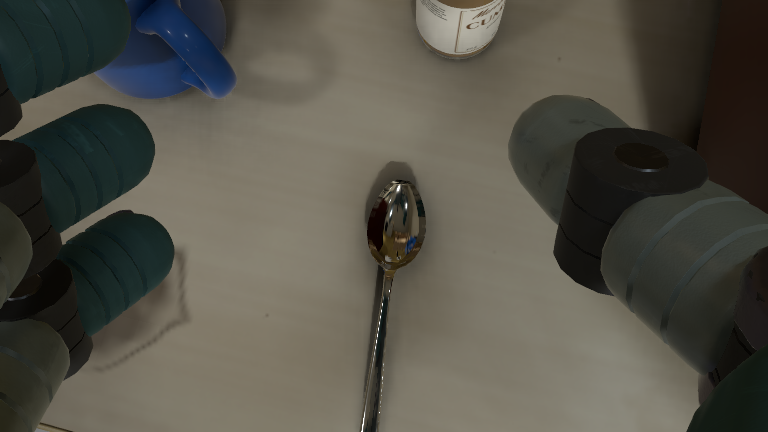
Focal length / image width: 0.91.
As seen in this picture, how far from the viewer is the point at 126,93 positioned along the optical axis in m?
0.364

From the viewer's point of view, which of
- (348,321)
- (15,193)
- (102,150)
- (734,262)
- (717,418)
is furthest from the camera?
(348,321)

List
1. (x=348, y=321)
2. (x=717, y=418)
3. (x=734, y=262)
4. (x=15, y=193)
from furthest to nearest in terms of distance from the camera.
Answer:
1. (x=348, y=321)
2. (x=15, y=193)
3. (x=734, y=262)
4. (x=717, y=418)

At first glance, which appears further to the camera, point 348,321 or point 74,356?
point 348,321

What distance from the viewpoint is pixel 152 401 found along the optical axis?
34.0cm

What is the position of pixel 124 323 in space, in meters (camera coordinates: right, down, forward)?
(-0.128, 0.053, 0.348)

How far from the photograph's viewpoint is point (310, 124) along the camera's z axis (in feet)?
1.201

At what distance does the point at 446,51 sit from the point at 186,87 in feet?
0.445

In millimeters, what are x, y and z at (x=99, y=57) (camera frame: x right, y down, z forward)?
(-68, -38, 169)

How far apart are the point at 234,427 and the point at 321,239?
0.326ft

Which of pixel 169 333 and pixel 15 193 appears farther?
pixel 169 333

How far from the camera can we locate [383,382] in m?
0.338

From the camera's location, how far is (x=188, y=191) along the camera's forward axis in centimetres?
36.1

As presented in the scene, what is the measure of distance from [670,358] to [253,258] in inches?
8.20

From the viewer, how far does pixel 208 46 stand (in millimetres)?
293

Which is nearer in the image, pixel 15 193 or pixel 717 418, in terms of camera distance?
pixel 717 418

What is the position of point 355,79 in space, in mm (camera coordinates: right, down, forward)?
(-15, -72, 370)

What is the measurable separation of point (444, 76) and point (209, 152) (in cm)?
12.9

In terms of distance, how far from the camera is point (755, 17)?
0.311m

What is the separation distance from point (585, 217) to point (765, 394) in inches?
2.57

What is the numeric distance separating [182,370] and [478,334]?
0.145 meters

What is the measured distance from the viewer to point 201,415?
338 millimetres

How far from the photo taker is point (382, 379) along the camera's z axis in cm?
33.2
